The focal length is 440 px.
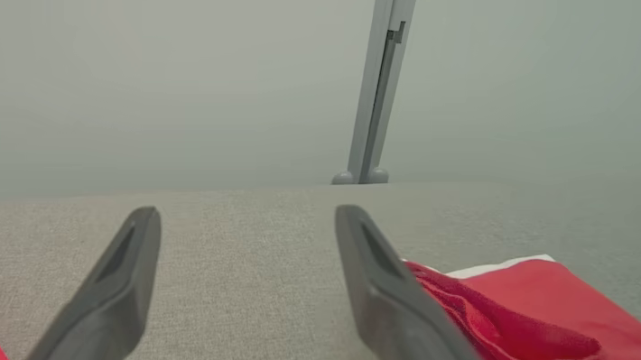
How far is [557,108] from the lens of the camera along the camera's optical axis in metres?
0.91

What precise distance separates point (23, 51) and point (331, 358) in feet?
1.99

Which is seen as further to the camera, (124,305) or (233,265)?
(233,265)

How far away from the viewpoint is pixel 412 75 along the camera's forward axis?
0.79 metres

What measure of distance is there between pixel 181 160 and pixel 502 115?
599 mm

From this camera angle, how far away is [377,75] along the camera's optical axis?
0.77m

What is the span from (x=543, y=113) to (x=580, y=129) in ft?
0.34

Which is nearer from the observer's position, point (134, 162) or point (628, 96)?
point (134, 162)

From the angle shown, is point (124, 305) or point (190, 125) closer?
point (124, 305)

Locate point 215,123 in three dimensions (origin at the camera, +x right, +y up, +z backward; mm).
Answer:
(-174, 94, -717)

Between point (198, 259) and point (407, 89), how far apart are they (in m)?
0.57

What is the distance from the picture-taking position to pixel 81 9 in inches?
22.89

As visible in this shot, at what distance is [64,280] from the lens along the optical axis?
0.989ft

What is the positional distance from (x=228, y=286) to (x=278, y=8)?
48.7 cm

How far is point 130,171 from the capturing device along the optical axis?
2.326 feet

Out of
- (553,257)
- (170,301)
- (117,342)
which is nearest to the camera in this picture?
(117,342)

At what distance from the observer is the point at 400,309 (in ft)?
0.25

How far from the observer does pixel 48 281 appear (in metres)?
0.30

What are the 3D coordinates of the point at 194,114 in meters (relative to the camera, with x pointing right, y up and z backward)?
(-0.204, 0.107, -0.699)

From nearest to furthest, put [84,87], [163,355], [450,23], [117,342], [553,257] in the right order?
[117,342]
[163,355]
[553,257]
[84,87]
[450,23]

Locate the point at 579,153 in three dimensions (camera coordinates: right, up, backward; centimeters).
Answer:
(52.5, 5.3, -97.7)

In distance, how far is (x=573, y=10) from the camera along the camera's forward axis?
0.82 metres

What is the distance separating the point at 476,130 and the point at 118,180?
2.168 feet
